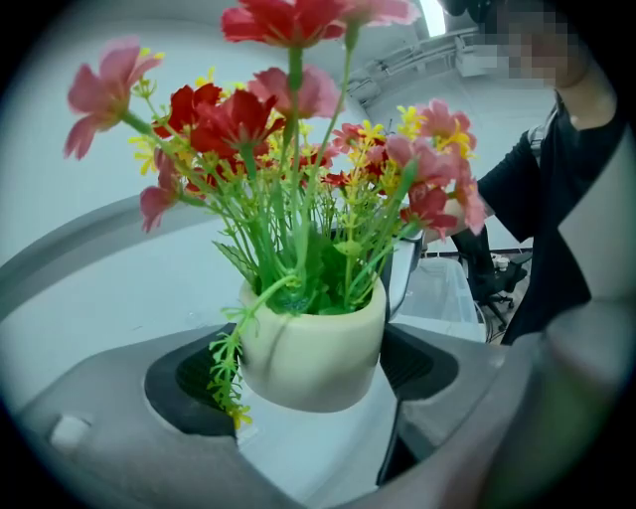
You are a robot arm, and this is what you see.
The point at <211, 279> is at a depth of 0.68 meters.
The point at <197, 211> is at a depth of 0.64 meters.
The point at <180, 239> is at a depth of 0.58 meters.
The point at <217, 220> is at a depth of 0.71 meters.
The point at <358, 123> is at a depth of 1.76 meters.
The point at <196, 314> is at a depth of 0.60 meters.
